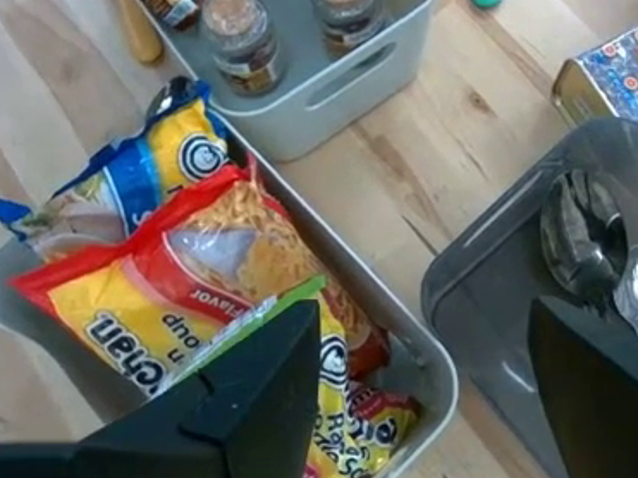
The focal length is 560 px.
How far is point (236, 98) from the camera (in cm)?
35.3
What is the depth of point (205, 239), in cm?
23.3
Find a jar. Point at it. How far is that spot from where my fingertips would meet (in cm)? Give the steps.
Where the fingertips would meet: pixel (438, 329), depth ≈ 10.9 cm
Jar: pixel (239, 33), depth ≈ 30.2 cm
Ahead = object depth − fingertip depth = 30.2 − 10.9 = 19.3 cm
Right of the fingertips ≈ -8.8 cm
Down from the fingertips ≈ -12.7 cm
Total distance = √(ahead² + right² + down²) = √(19.3² + (-8.8)² + (-12.7)²) = 24.7 cm
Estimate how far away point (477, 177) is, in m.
0.340
